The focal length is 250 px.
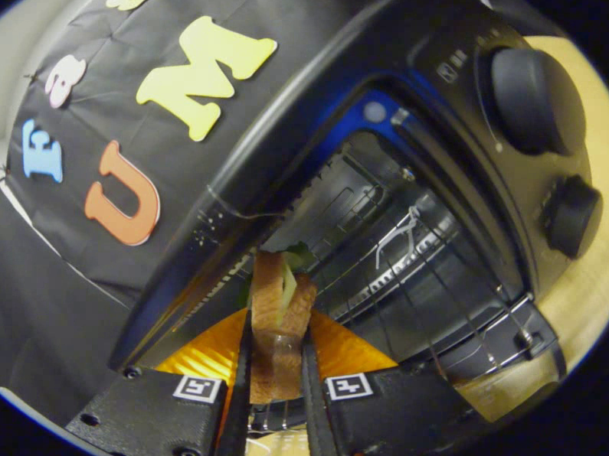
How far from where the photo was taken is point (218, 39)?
0.414 meters

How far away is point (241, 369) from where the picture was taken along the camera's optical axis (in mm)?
78

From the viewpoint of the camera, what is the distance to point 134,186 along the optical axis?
57.6cm

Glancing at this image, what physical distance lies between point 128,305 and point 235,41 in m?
1.045

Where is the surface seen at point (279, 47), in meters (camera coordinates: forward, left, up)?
(0.419, 0.039, 0.467)

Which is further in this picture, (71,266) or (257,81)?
(71,266)

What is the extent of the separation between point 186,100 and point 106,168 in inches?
13.95

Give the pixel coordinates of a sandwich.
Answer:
(279,324)

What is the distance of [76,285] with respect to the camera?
62.1 centimetres

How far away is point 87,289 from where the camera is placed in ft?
2.140

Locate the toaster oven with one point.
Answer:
(376, 164)

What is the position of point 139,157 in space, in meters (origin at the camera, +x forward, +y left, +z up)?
(0.547, 0.441, 0.218)

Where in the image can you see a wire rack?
(430, 271)

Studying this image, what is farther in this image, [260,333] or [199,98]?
[199,98]

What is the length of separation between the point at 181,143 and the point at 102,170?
31.4 centimetres

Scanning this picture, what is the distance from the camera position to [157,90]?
0.476m

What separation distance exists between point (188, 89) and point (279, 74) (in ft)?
0.766

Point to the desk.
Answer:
(590, 294)

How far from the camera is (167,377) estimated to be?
2.35 inches

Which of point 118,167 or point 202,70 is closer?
point 202,70

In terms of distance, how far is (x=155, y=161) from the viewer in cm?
55.0
